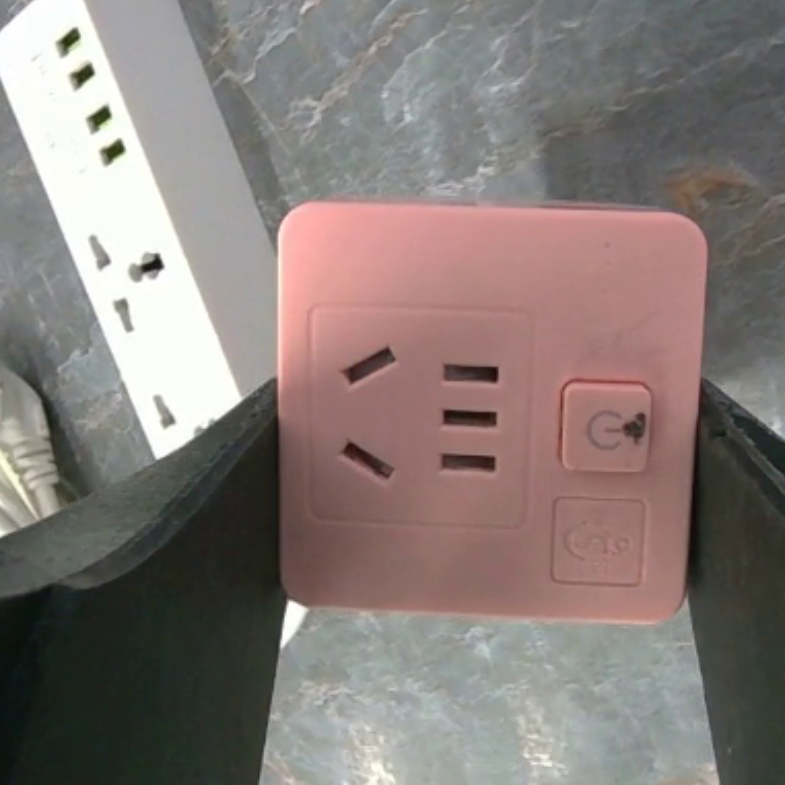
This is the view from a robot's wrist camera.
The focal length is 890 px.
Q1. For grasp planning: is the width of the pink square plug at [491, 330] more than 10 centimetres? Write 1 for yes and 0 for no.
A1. 0

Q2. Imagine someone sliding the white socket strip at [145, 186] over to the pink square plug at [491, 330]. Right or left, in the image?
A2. right

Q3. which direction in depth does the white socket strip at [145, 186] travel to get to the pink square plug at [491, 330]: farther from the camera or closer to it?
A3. closer

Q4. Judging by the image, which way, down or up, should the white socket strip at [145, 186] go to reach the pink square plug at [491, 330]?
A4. down

